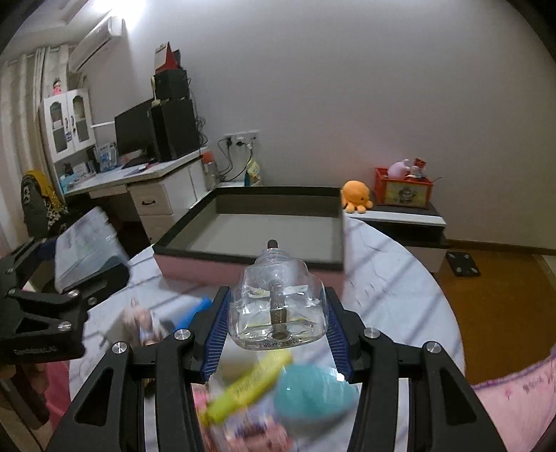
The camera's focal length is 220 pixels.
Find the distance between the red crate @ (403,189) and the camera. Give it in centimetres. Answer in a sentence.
From the lens, the red crate @ (403,189) is about 103.6 centimetres away.
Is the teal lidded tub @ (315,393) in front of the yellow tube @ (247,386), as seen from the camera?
Yep
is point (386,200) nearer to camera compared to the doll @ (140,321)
Nope
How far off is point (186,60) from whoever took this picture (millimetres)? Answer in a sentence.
Relative to the camera, point (186,60) sits at a depth of 1088 millimetres.
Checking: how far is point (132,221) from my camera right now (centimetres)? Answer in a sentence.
The z-distance from the camera to point (132,221) is 208.3 centimetres.
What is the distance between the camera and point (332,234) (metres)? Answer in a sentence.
The camera is separated from point (332,234) by 0.371 metres.
